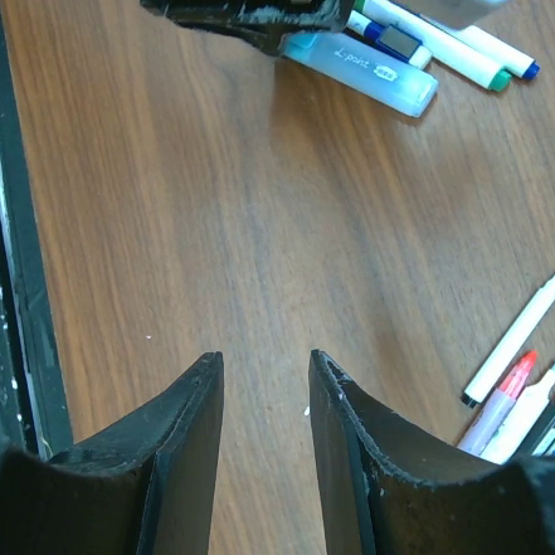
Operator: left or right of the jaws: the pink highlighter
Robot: right
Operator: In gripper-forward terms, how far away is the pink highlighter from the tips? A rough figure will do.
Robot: 0.04m
